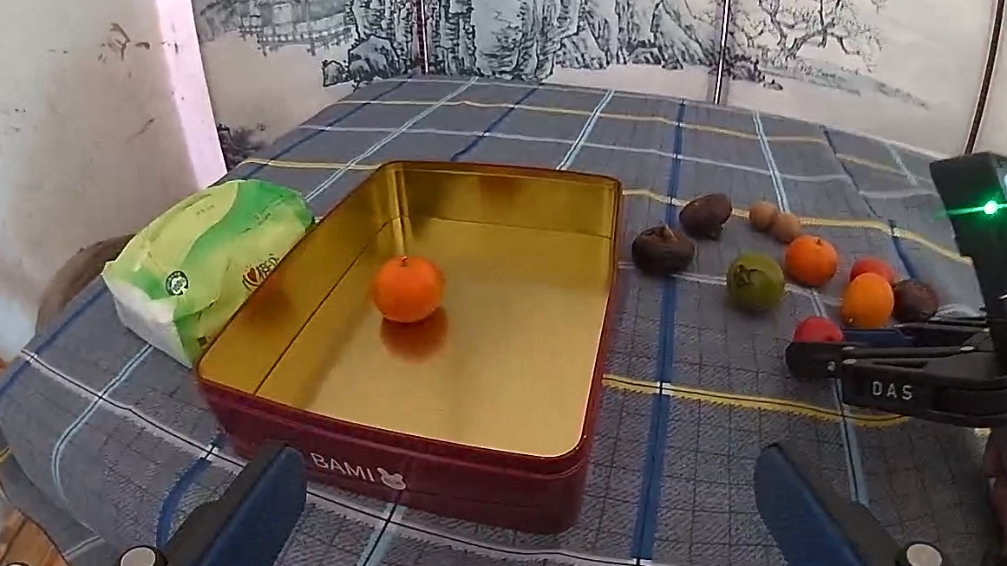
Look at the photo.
Grasp planning: width of the small orange fruit at 406,289? Round it. 4 centimeters.
